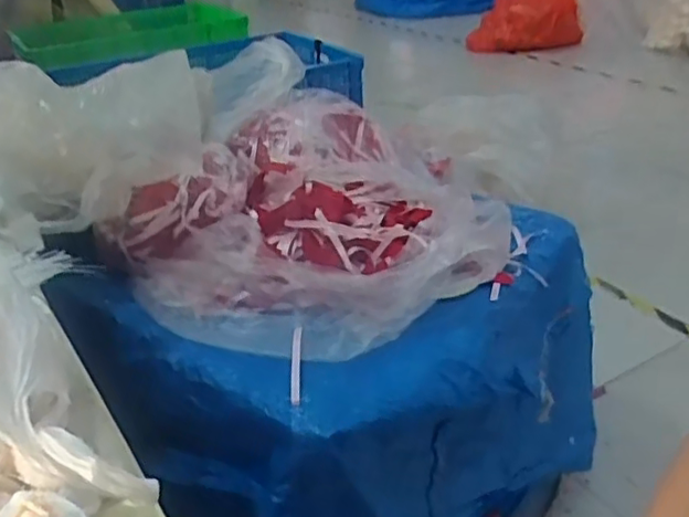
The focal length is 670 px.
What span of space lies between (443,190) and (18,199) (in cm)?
58.9

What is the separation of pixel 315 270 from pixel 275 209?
131mm

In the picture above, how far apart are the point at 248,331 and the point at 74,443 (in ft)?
1.538

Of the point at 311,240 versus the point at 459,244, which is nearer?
the point at 459,244

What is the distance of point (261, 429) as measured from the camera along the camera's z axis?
0.785 metres

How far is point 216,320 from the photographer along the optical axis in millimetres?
904

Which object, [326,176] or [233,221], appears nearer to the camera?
[233,221]

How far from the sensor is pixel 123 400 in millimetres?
914

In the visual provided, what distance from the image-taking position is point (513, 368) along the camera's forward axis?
34.63 inches

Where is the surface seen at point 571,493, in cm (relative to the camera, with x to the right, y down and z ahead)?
(42.4, 43.9, 125.0)

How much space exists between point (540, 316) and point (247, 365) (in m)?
0.440

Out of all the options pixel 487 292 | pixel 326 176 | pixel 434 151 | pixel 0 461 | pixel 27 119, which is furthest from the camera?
pixel 434 151

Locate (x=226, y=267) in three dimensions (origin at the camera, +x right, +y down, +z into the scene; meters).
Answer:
(-0.165, 0.013, 0.939)

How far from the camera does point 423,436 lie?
0.912 meters

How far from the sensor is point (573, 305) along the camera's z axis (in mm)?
1052

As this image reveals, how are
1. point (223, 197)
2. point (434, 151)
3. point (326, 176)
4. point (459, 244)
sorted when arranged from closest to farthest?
point (459, 244) → point (223, 197) → point (326, 176) → point (434, 151)

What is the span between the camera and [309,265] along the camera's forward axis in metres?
0.918

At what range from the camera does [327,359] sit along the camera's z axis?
0.822 metres

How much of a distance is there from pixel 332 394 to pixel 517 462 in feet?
1.464

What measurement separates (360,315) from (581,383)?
0.474 m

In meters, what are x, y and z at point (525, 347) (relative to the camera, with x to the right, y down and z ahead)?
(0.249, 0.123, 0.922)

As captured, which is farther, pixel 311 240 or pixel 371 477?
pixel 311 240

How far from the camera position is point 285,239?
3.124ft
